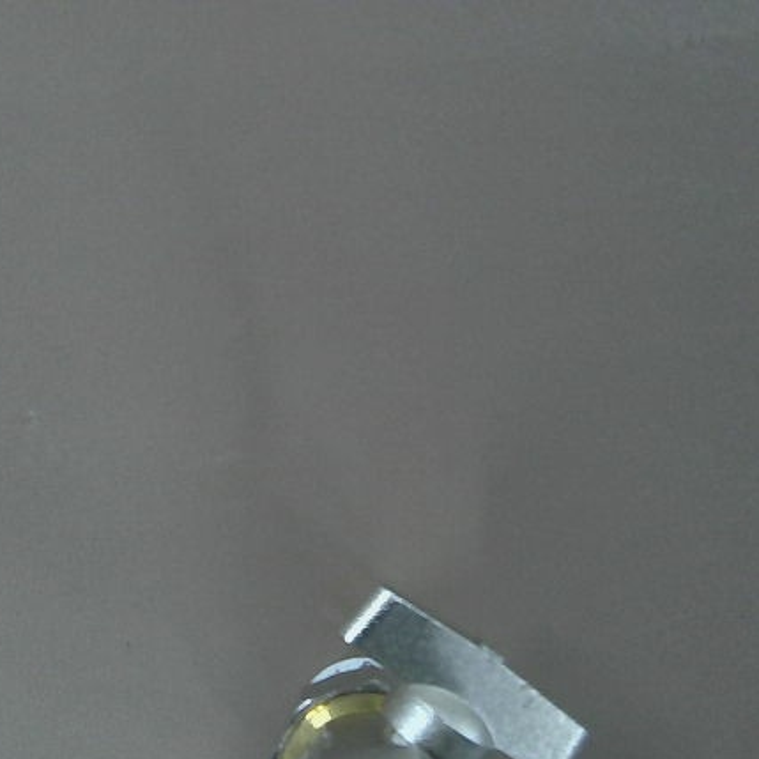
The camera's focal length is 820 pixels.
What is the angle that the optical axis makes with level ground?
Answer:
87°.
